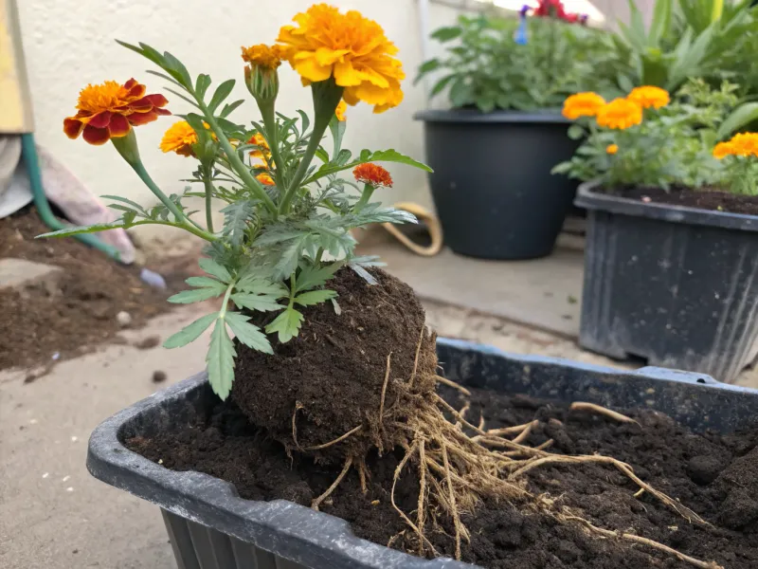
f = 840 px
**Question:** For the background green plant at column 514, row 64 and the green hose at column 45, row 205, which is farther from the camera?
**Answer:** the background green plant

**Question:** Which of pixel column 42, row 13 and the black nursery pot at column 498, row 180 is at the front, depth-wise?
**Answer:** pixel column 42, row 13

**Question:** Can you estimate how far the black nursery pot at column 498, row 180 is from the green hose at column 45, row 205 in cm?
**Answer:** 64.8 cm

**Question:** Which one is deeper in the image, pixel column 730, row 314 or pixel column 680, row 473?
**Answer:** pixel column 730, row 314

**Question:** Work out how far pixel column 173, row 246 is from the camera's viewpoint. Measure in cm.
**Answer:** 119.8 cm

